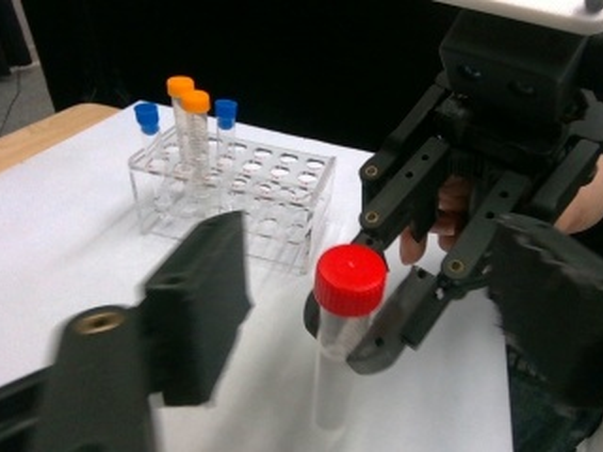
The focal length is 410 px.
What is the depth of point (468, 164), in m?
0.173
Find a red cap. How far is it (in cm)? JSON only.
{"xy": [353, 268], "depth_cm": 12.2}
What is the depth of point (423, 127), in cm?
17.7
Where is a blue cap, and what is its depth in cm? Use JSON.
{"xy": [225, 104], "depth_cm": 32.1}
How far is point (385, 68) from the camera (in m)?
0.918
